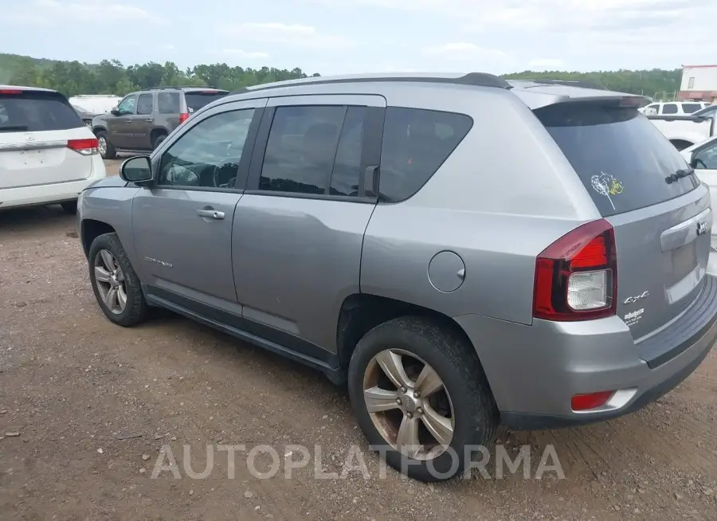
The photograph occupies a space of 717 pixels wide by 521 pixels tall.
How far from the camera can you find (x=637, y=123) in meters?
2.92

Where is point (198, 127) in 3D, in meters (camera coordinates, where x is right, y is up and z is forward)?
(-1.04, 0.87, 3.87)

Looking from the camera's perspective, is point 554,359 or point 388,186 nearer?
point 554,359

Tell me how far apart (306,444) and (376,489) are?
517mm

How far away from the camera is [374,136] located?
287 cm

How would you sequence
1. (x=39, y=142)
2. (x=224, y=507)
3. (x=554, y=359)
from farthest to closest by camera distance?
(x=39, y=142)
(x=224, y=507)
(x=554, y=359)

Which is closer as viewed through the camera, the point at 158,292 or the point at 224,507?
the point at 224,507

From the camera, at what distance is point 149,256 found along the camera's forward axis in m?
4.16

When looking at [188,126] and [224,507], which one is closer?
[224,507]

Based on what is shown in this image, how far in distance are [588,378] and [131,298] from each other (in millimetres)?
3422

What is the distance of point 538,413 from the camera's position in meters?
2.39

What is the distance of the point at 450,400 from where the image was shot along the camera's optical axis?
2564mm

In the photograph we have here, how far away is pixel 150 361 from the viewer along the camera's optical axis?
4.12 m

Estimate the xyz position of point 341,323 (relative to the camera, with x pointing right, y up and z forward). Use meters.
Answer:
(-0.09, -0.32, 3.00)

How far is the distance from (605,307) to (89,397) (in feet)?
9.89

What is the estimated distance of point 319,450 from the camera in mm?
3094

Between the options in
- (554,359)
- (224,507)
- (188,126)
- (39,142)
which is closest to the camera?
(554,359)

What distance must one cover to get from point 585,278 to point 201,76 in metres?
49.3

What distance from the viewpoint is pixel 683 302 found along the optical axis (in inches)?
106

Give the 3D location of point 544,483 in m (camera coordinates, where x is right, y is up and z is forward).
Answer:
(0.88, -1.06, 2.82)

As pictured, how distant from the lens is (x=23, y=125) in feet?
23.8

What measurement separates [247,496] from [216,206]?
1.64 m

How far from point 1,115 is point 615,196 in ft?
23.9
